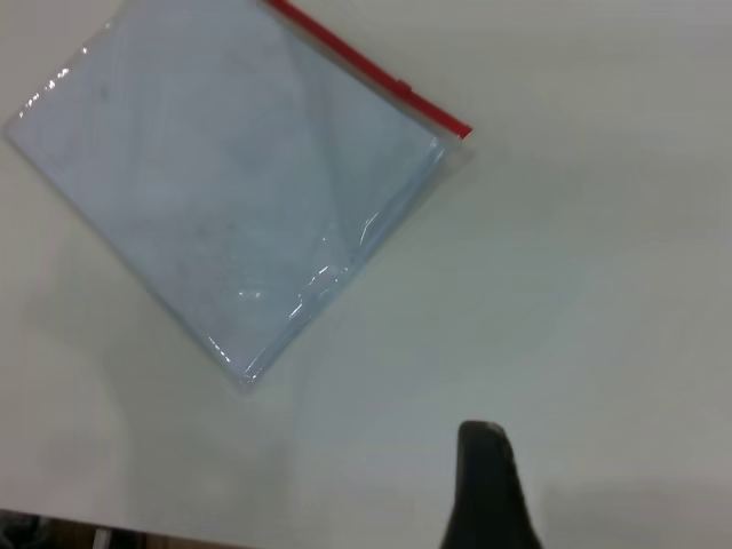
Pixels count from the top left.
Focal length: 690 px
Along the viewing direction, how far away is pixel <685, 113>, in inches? About 17.9 in.
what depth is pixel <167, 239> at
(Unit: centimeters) About 51.6 cm.
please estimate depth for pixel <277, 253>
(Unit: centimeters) About 49.3 cm.
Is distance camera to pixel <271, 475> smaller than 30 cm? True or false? False.
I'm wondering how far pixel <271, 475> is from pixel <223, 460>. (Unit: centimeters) About 3.5 cm.
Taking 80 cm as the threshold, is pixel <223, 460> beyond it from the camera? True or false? False.
